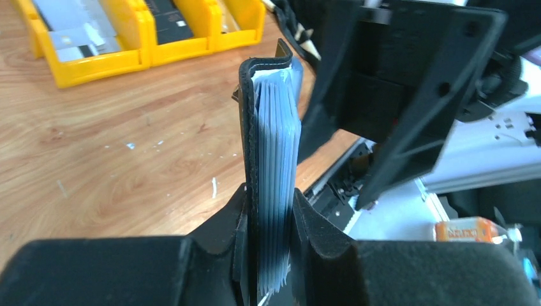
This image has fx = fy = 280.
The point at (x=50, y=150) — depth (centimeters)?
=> 32.3 cm.
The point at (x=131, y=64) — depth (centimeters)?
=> 37.6 cm.
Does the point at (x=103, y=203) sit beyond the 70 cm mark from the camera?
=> No.
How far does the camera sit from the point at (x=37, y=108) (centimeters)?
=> 32.6 cm.
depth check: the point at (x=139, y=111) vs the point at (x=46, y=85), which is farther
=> The point at (x=139, y=111).
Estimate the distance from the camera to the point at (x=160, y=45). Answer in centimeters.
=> 39.4 cm.
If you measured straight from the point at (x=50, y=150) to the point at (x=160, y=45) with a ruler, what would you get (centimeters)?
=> 19.6 cm.
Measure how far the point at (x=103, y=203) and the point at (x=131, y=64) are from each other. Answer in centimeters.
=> 18.9 cm.
